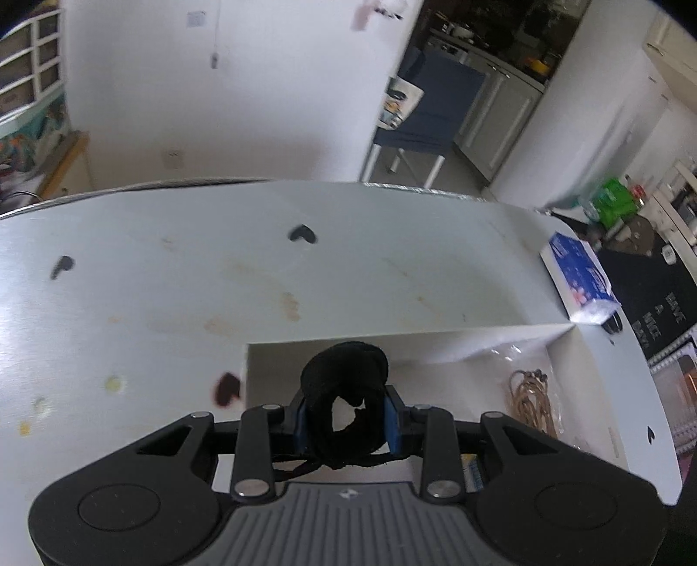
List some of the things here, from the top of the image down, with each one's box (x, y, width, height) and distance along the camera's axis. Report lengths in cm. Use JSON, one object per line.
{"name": "blue chair", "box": [361, 50, 124, 139], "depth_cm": 98.8}
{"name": "white kitchen cabinet", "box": [460, 69, 82, 112], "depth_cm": 157.7}
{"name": "blue tissue pack", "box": [541, 232, 79, 92], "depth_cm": 32.4}
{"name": "white box", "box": [243, 325, 385, 157], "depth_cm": 26.4}
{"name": "brown cord bundle", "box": [509, 369, 48, 70], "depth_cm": 24.6}

